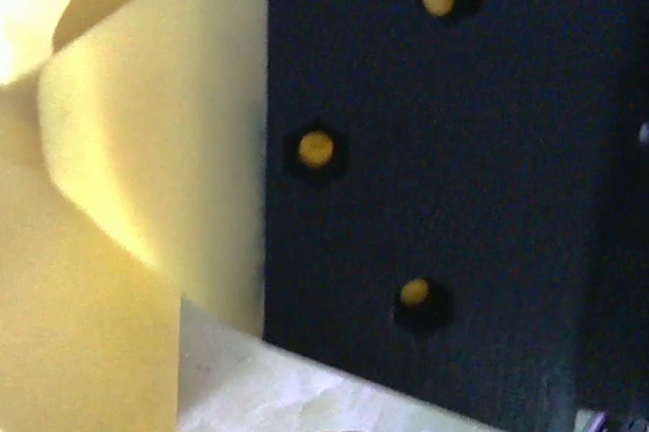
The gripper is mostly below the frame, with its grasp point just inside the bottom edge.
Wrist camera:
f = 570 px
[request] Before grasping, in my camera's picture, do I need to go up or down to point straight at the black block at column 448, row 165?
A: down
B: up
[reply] B
